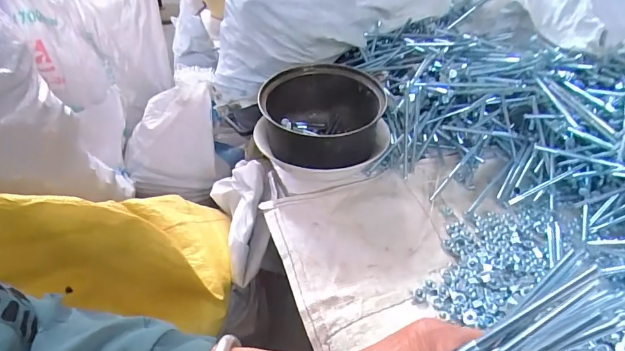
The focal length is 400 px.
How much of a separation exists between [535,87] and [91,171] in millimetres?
675

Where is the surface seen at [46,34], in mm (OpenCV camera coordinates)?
(-618, -328, 939)

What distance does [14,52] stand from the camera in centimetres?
52.6

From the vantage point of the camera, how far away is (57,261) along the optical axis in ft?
1.619

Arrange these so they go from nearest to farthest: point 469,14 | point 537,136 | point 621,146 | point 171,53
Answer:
point 621,146 → point 537,136 → point 469,14 → point 171,53

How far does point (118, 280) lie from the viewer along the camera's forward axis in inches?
21.43

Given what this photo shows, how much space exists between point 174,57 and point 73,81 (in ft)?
0.994

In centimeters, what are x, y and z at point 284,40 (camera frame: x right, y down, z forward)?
(-4.8, -23.0, 68.7)

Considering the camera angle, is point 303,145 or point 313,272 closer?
point 313,272

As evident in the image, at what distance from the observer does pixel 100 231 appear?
50.3 cm

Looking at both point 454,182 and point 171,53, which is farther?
point 171,53

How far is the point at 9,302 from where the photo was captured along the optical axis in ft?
0.837

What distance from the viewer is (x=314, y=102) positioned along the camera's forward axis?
0.646 m

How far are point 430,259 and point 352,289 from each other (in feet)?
0.354

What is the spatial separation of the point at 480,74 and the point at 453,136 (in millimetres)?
104

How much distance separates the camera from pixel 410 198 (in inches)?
21.63

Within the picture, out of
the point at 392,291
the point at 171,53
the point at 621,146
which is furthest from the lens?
the point at 171,53

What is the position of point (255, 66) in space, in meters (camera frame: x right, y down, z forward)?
(-0.106, -0.203, 0.751)

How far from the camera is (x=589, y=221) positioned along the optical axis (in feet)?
1.675

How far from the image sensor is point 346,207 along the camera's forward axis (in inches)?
21.46

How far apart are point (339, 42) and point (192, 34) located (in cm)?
65.6

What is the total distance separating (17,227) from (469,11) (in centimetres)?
84.2
